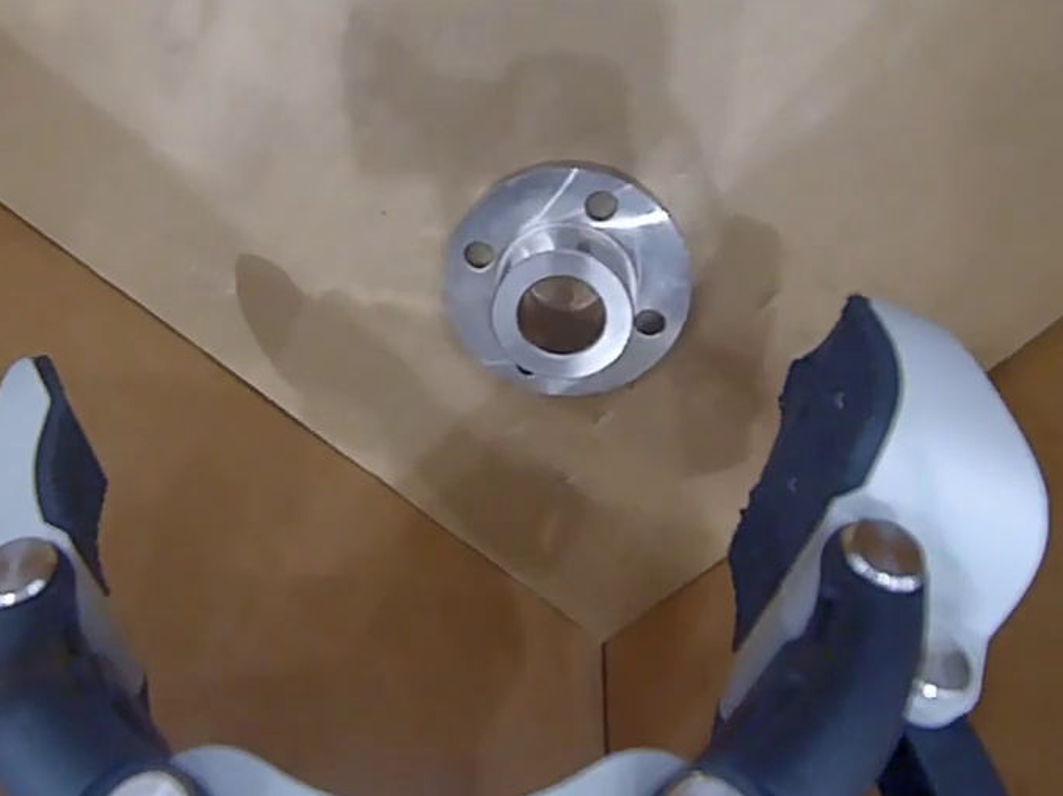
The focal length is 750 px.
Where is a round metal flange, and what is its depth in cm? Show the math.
Position in the image: (566, 268)
Endpoints: (483, 197), (652, 366)
Size in pixels = √((652 - 483)² + (366 - 197)²) = 239 px
Real size ≈ 5.6 cm
Distance from the camera = focal length · real size / size in pixels = 750 · 5.6 / 239 = 17.6 cm
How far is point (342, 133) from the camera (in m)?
0.174
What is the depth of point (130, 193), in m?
0.190
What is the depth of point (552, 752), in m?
0.186
